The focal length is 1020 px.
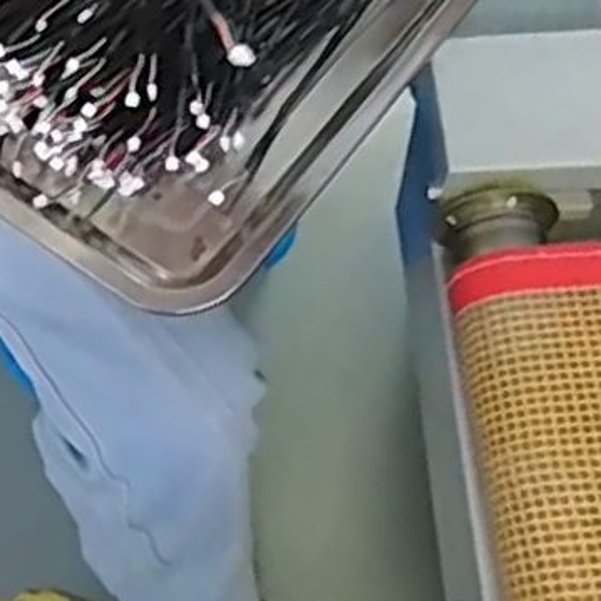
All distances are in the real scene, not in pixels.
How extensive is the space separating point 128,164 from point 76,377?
0.418 feet

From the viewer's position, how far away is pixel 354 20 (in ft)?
1.905

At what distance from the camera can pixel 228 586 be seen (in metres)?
0.793

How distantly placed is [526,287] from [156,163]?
19.8 cm

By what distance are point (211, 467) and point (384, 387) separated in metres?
0.536

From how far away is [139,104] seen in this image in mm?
532

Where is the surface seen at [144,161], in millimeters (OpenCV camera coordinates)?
(-83, -74, 537)

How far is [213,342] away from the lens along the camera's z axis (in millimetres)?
582

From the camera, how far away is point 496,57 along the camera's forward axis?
1.798 ft

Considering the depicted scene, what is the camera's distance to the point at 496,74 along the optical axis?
547 millimetres

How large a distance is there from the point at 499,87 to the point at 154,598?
1.606 feet

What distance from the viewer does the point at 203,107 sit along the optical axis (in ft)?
1.778

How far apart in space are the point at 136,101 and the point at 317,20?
0.120 metres

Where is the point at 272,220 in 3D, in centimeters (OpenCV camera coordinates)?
(-1.4, -3.9, 49.6)

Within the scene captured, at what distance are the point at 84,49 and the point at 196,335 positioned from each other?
0.170 metres

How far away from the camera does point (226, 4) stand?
57.6 centimetres

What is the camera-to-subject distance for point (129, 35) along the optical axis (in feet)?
1.808

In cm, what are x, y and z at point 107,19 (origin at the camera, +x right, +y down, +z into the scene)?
(-10.6, -15.5, 54.8)
